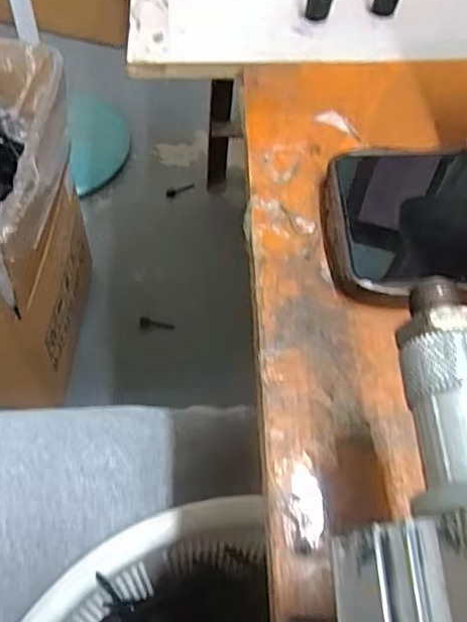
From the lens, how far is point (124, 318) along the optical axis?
1069 mm

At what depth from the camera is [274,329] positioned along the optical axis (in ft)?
0.814

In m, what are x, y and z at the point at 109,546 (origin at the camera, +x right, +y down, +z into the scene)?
(-0.078, 0.148, 0.362)

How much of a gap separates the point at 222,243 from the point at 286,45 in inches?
32.55

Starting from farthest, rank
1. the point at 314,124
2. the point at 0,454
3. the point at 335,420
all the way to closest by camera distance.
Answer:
1. the point at 0,454
2. the point at 314,124
3. the point at 335,420

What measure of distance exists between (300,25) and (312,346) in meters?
0.213

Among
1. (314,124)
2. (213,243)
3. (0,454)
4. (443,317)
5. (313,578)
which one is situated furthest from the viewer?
(213,243)

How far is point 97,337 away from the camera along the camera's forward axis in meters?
1.052

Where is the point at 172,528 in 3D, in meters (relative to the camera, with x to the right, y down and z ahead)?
(-0.040, 0.140, 0.377)

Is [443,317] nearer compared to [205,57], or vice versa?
[443,317]

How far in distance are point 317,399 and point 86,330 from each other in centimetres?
87.1

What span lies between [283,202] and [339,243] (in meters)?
0.037

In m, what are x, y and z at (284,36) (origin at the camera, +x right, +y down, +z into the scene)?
(0.028, -0.157, 0.354)

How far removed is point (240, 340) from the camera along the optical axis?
42.00 inches

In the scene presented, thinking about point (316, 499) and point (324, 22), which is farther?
point (324, 22)

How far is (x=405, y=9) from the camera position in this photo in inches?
14.40

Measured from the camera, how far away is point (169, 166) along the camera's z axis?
1.272 meters

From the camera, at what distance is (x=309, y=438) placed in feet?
0.739

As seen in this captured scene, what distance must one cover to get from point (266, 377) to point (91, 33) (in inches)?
60.78

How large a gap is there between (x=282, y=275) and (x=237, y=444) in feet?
0.706

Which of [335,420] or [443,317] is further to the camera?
[335,420]

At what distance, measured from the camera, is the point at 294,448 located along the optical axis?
8.80 inches

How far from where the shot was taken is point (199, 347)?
1.062 metres
